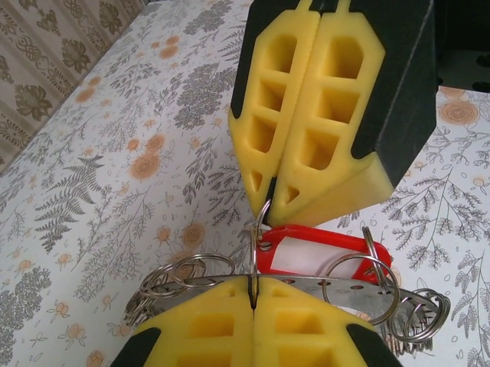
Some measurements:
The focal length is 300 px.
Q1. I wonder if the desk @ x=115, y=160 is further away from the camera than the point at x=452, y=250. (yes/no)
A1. yes

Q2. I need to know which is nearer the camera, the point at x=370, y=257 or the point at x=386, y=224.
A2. the point at x=370, y=257

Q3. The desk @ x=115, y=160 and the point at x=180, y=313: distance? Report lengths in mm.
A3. 418 mm

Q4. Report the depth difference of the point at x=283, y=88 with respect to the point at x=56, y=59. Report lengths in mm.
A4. -507 mm

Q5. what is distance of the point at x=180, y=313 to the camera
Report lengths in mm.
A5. 70 mm

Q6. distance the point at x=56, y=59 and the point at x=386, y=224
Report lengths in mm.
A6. 669 mm

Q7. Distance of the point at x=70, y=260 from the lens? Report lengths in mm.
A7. 362 mm

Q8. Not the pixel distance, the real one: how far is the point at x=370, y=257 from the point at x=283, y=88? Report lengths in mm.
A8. 61 mm

